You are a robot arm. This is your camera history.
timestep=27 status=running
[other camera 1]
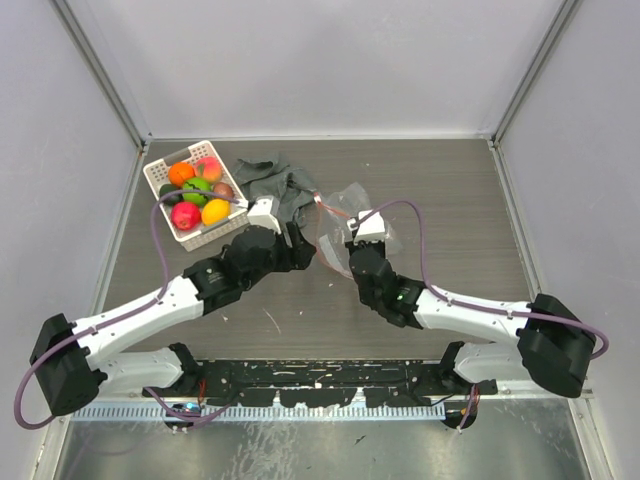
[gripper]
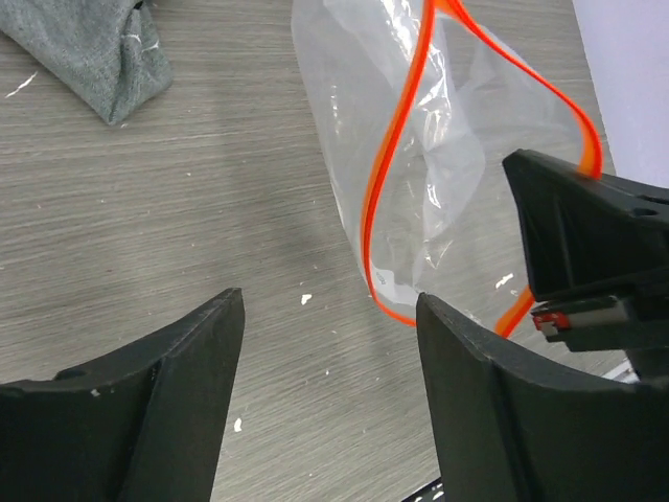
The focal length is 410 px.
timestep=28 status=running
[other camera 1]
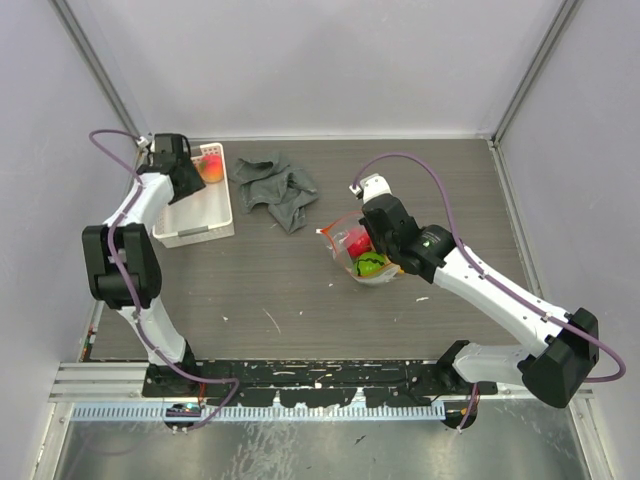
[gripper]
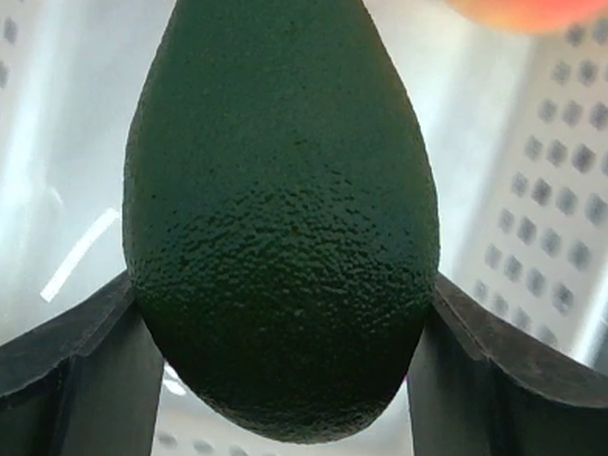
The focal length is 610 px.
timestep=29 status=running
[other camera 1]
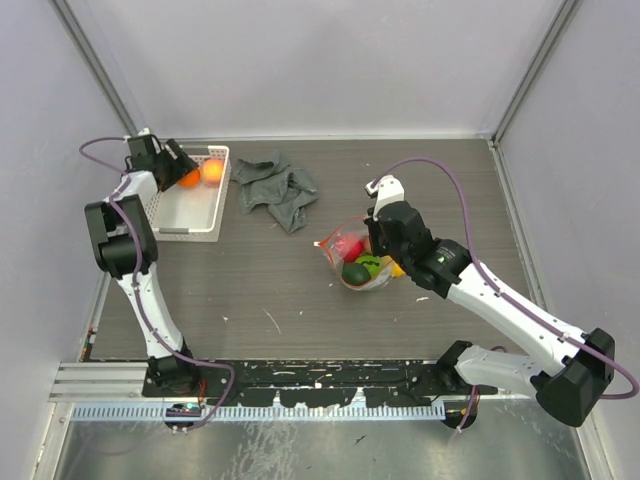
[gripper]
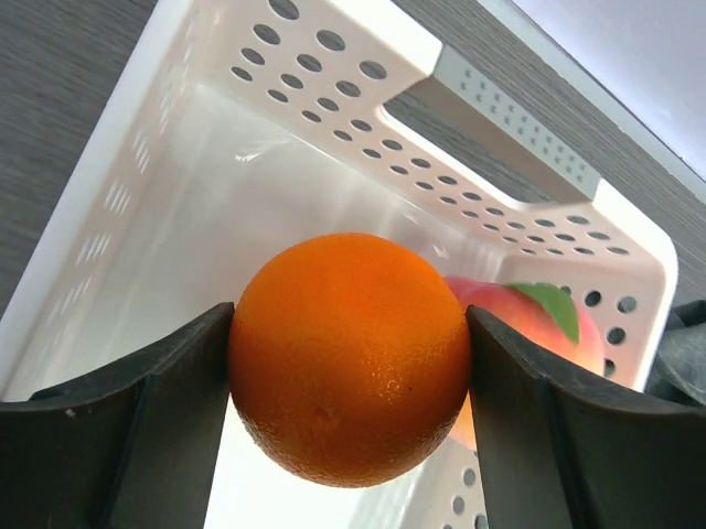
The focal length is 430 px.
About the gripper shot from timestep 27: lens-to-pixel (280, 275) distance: 326 millimeters
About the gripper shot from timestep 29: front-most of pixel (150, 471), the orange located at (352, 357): Pixel (150, 471)
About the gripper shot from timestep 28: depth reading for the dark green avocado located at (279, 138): 95 millimeters
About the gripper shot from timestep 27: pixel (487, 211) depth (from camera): 446 millimeters
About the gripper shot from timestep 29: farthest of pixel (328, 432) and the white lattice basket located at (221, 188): The white lattice basket located at (221, 188)
